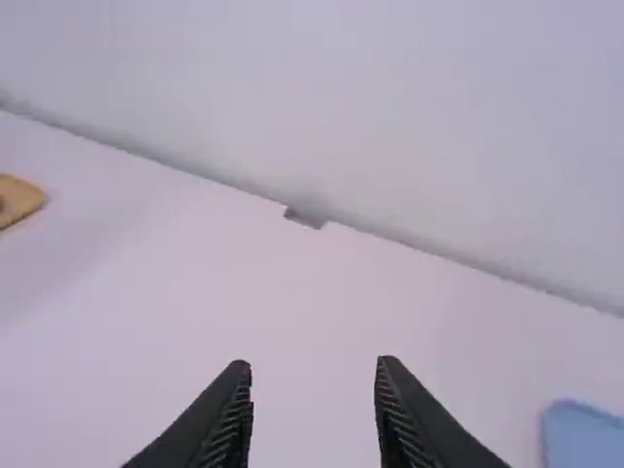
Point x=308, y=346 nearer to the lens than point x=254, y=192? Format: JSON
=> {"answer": true}
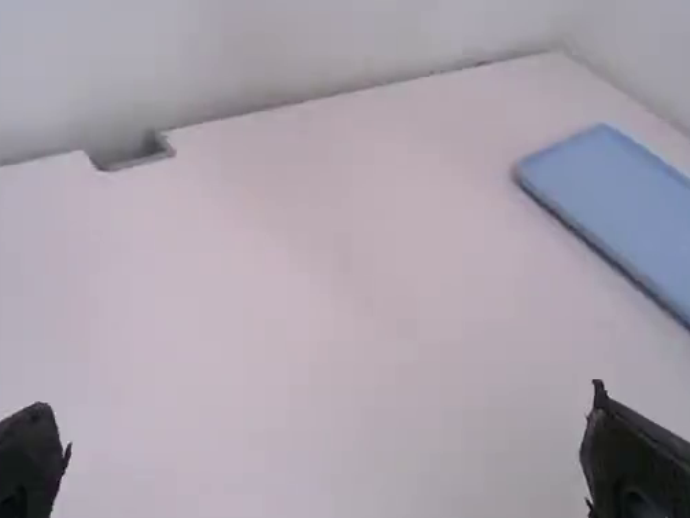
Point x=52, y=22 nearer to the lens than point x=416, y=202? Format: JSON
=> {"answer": true}
